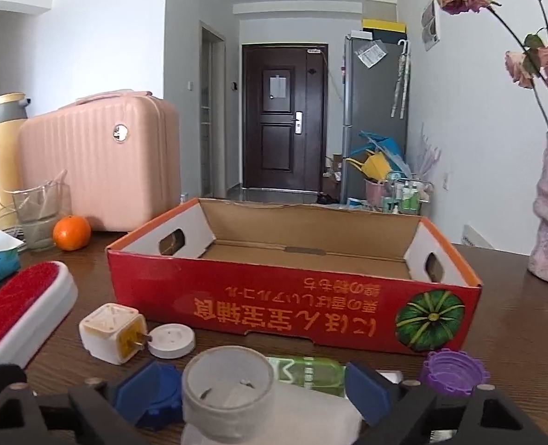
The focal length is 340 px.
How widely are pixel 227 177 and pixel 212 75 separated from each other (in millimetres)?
1313

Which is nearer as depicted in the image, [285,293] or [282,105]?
[285,293]

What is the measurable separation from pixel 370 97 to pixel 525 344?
2.853 m

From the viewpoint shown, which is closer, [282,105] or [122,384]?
[122,384]

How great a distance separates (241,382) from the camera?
0.147 metres

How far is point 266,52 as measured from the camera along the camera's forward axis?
14.380ft

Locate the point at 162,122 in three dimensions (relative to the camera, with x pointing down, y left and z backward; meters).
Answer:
(-0.170, 0.179, -0.534)

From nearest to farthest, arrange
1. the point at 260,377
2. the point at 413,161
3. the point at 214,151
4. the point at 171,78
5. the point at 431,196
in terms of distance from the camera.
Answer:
the point at 260,377 < the point at 431,196 < the point at 413,161 < the point at 171,78 < the point at 214,151

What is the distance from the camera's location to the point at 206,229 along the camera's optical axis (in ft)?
1.622

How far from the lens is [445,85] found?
1700 mm

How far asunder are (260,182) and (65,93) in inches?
114.78

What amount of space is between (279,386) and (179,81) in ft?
10.348

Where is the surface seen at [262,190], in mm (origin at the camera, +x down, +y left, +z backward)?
(-449, 152, -4835)

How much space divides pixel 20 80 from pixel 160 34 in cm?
174.2

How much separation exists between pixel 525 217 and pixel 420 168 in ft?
4.849

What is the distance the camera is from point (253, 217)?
49.2cm

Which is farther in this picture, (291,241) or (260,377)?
(291,241)

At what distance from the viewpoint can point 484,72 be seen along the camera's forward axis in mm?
1159

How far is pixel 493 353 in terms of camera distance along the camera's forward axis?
261 mm

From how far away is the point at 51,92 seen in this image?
106.91 inches

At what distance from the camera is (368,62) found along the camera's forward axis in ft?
8.813

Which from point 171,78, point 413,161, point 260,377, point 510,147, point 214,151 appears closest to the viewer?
point 260,377

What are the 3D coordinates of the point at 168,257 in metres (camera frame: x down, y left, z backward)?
(0.028, 0.086, -0.275)
